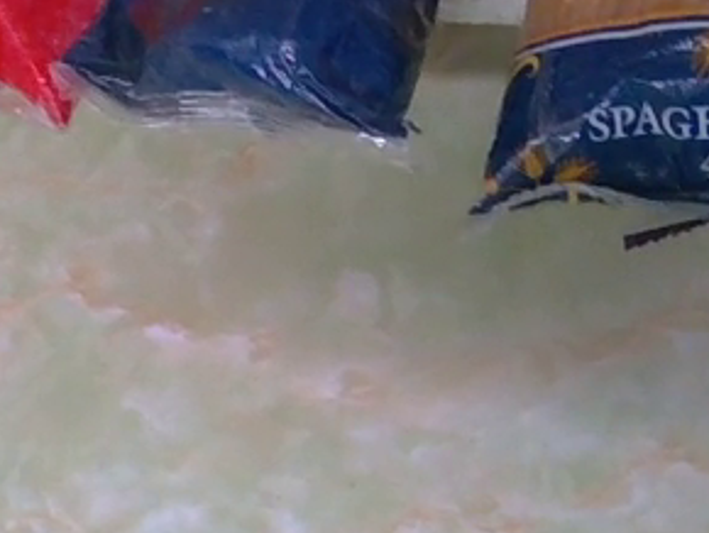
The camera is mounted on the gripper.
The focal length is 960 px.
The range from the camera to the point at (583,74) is 17.4 cm.
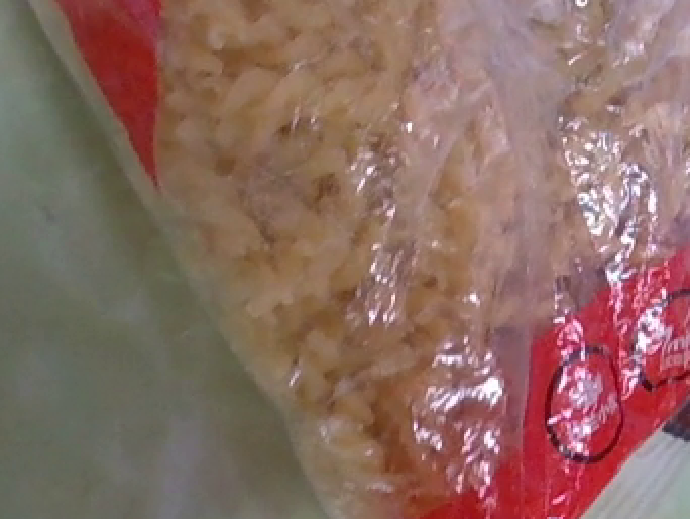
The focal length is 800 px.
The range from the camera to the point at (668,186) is 15.0 cm.
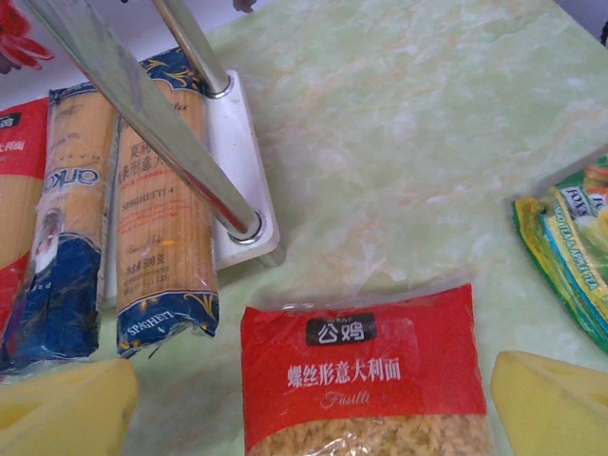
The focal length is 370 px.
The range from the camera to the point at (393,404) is 22.8 cm.
